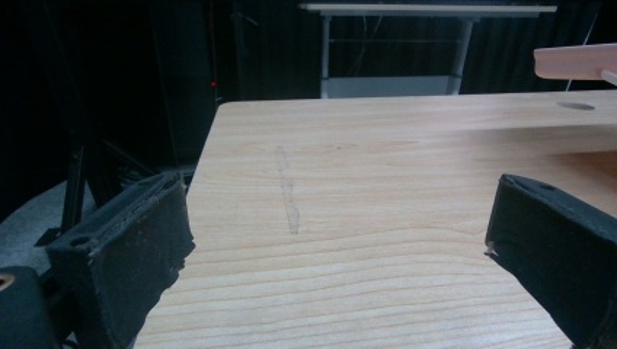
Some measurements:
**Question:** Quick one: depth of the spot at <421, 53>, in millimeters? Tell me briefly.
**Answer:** 1217mm from the camera.

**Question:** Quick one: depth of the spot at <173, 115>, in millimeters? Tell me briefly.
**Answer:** 1090mm from the camera.

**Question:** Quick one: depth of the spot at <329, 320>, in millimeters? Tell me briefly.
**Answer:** 148mm from the camera.

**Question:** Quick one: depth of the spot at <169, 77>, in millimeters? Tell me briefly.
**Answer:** 1017mm from the camera.

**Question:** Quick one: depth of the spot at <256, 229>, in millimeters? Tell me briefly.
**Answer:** 208mm from the camera.

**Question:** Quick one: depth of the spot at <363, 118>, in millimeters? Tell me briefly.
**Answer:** 393mm from the camera.

